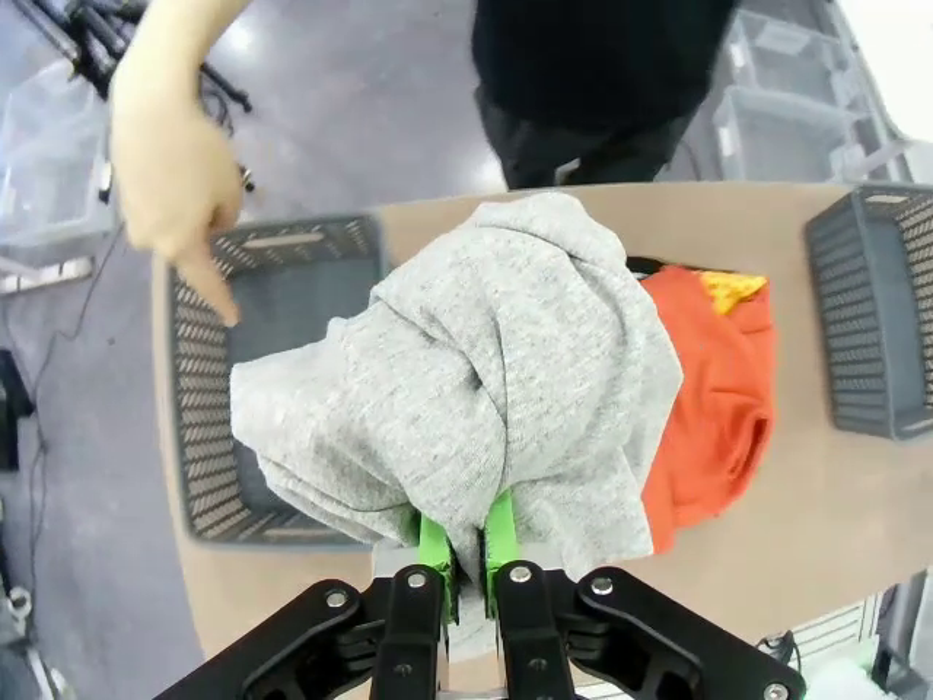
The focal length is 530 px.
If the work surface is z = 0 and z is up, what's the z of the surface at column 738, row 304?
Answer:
It's 12.7 centimeters up.
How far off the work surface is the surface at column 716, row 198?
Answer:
It's 0.0 centimeters up.
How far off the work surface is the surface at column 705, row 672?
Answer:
It's 49.7 centimeters up.
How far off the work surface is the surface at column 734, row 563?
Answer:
It's 0.0 centimeters up.
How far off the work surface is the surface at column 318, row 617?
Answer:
Its height is 47.8 centimeters.
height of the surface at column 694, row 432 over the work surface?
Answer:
It's 11.8 centimeters up.
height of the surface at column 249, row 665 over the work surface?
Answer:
It's 49.3 centimeters up.
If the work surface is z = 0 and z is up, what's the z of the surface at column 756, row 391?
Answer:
Its height is 12.9 centimeters.
